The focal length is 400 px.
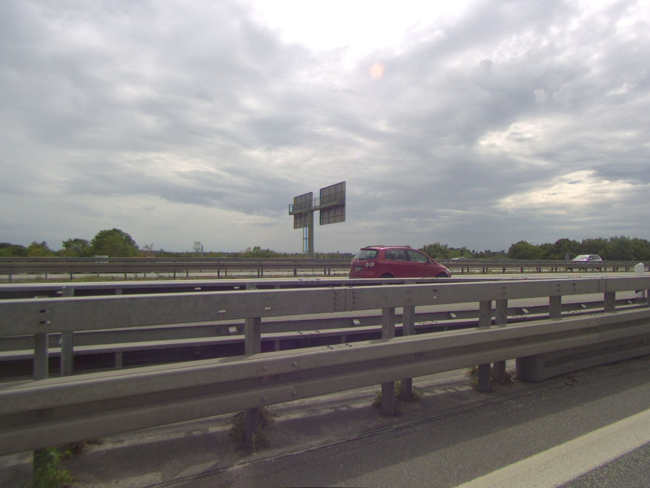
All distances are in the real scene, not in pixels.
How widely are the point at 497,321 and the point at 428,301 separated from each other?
1.35 metres

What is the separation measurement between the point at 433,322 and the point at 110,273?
18368mm

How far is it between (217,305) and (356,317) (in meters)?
1.95

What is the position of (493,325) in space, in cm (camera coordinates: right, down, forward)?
(163, 76, 387)

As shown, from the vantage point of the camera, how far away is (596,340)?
17.5 feet

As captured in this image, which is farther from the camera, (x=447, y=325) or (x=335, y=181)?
(x=335, y=181)

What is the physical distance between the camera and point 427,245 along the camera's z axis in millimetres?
69541

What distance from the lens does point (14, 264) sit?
1532 cm

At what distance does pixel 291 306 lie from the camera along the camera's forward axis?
299cm

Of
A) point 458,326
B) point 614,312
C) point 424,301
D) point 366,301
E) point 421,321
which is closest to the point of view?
point 366,301

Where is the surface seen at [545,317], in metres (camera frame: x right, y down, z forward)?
(2.62, 0.84, 4.73)

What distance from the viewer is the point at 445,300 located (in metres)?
3.82

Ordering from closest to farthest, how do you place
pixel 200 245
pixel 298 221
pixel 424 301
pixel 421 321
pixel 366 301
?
pixel 366 301 < pixel 424 301 < pixel 421 321 < pixel 200 245 < pixel 298 221

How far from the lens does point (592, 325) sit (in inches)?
194

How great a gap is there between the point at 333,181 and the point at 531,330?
42.4m

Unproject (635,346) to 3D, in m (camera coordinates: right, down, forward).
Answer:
(4.39, 1.38, 5.65)

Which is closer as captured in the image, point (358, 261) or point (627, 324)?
point (627, 324)

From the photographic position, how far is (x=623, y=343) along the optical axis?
5793 mm

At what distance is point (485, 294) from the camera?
413 cm

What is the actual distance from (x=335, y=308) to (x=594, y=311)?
413 cm

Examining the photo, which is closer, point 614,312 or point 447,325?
point 447,325

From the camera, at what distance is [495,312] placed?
15.0ft

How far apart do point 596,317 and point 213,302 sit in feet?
15.0
